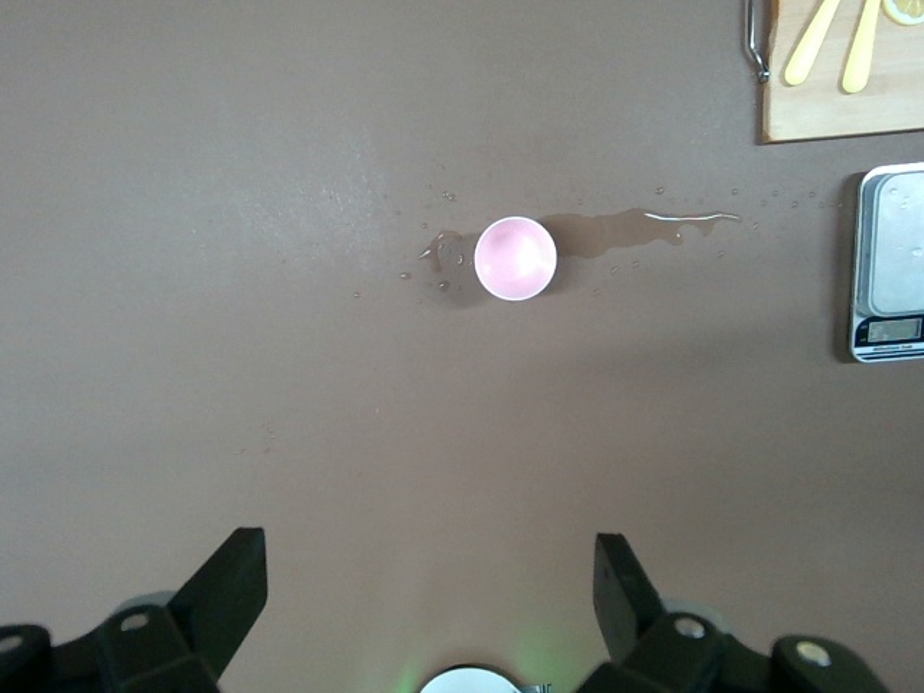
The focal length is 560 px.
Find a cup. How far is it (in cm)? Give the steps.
Position in the image: (516, 260)
Edge pixels: (515, 217), (515, 301)
Size in pixels = 301 - 217 = 84 px
Physical size ≈ 7.9 cm
Depth = focal length * physical size / size in pixels = 560 * 7.9 / 84 = 52.7 cm
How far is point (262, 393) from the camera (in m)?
0.640
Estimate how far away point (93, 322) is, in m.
0.623
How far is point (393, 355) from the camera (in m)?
0.629
